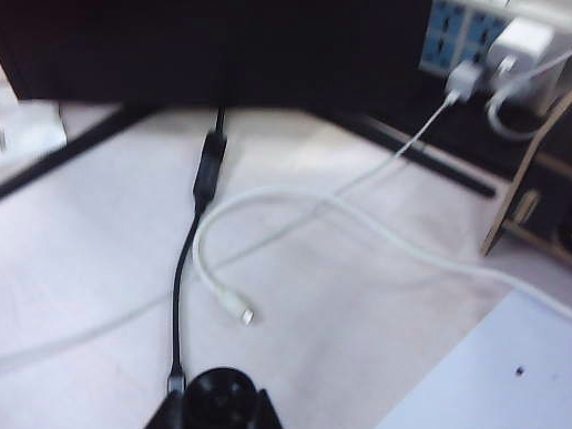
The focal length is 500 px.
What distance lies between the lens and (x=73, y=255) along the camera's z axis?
40.5 centimetres

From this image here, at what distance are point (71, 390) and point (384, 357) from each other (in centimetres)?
21.0

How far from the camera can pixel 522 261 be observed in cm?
40.5

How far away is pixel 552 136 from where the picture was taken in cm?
33.1

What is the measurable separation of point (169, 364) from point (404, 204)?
236 mm

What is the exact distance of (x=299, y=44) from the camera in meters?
0.399

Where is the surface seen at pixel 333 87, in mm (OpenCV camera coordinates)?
(40, -109, 429)

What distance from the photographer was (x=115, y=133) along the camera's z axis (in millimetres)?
503

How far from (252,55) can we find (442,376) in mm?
280

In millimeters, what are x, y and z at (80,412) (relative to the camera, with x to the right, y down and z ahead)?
(-132, 127, 324)

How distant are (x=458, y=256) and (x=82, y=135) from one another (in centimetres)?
36.1

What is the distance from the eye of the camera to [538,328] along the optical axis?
1.206 feet

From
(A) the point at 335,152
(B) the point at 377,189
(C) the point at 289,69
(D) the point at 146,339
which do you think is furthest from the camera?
(A) the point at 335,152

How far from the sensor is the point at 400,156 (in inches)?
19.10

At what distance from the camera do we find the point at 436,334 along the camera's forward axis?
363 millimetres

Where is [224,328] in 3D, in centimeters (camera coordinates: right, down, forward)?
(-4.4, 8.2, 36.4)

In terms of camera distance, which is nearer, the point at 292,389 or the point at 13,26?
the point at 292,389

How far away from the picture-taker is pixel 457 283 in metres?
0.392

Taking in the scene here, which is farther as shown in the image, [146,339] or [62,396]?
[146,339]

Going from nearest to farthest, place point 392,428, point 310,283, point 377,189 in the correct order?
1. point 392,428
2. point 310,283
3. point 377,189

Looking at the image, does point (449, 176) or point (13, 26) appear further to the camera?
point (449, 176)

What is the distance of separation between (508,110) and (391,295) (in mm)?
261
